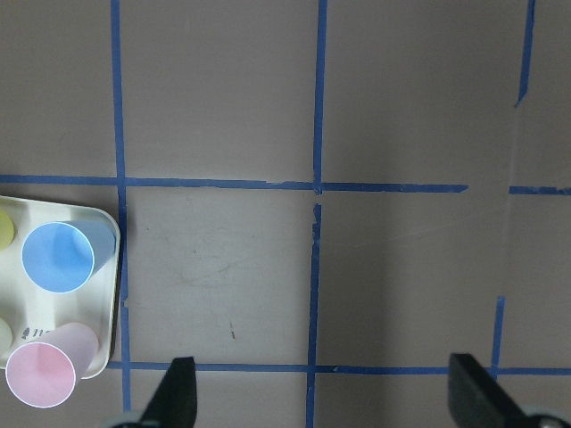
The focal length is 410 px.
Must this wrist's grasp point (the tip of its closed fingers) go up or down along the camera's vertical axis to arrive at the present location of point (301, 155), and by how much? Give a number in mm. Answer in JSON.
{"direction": "up", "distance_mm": 131}

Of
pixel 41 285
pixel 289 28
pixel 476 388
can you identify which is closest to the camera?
pixel 476 388

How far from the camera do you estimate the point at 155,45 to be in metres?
0.483

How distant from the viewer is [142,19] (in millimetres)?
479

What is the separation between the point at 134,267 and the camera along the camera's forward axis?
0.520m

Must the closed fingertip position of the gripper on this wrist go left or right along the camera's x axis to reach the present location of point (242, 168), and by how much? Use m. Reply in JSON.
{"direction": "left", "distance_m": 0.068}

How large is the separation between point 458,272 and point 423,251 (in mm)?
53

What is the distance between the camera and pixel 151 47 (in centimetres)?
48.4

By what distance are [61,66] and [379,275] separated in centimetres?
46.0

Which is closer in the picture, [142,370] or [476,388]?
[476,388]

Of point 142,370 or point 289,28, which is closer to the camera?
point 289,28

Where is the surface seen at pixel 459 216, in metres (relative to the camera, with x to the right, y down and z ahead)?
(0.213, 0.001, 0.515)

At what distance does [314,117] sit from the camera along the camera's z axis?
19.55 inches

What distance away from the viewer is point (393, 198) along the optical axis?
1.678 feet

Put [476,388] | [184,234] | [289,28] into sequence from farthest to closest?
1. [184,234]
2. [289,28]
3. [476,388]

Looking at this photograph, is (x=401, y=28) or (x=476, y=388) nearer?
(x=476, y=388)

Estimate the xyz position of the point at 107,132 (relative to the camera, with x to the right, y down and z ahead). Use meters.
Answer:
(-0.217, -0.100, 0.497)

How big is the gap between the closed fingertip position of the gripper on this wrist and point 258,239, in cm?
36.1

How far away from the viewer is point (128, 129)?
496 mm

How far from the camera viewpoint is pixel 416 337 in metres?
0.537

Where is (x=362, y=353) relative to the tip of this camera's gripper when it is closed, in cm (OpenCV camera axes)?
(8.5, 12.2, 37.9)

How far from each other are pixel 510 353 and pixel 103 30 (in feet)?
2.122

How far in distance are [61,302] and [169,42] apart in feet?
1.144

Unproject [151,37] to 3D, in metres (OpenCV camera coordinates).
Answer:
(-0.159, -0.209, 0.482)

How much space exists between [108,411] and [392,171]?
48.3 cm

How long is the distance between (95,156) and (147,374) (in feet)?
0.938

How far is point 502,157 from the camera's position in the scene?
506mm
